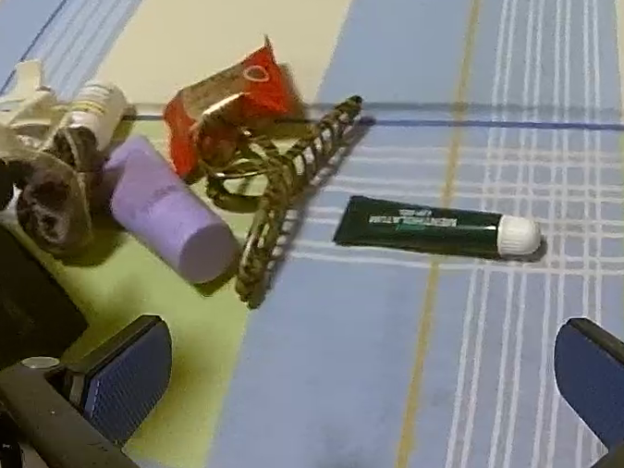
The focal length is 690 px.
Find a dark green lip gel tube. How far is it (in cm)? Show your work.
Location: (372, 224)
Edge pixels: (341, 220), (541, 238)
Size in the image = √((541 − 341)² + (238 − 220)²) = 201 px
True size ≈ 8.1 cm
Distance from the camera = focal length × true size ÷ size in the image = 690 × 8.1 ÷ 201 = 27.8 cm
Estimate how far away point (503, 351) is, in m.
0.236
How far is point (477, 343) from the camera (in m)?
0.241
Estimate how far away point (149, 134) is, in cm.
34.6
